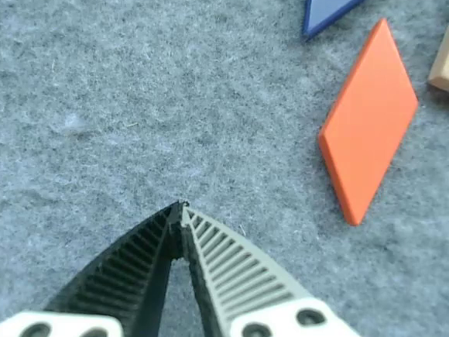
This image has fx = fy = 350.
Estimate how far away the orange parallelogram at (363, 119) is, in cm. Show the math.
Physical size ~ 2.6 cm
Endpoints: (333, 104), (401, 138)
Size in pixels = sqrt((401 - 333)**2 + (138 - 104)**2) = 76 px
Depth = focal length * physical size / size in pixels = 350 * 2.6 / 76 = 12.0 cm
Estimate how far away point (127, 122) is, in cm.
13.6
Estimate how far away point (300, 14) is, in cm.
13.5
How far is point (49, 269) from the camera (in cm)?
13.5
